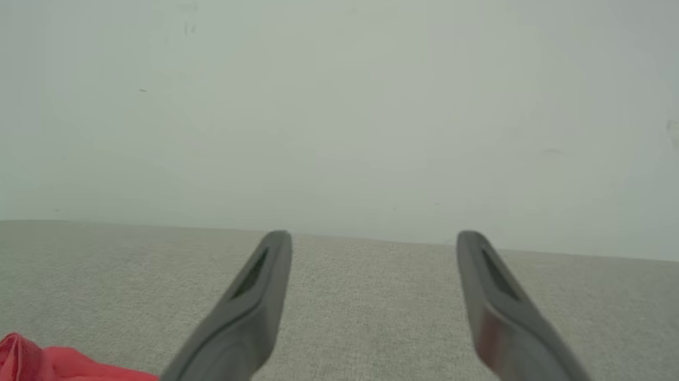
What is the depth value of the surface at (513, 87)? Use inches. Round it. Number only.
23
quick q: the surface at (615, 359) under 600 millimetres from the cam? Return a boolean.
True
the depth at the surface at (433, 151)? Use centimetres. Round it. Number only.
64
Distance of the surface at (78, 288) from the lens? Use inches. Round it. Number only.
16
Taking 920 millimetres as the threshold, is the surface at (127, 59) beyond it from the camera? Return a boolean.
False
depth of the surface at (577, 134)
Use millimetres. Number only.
576
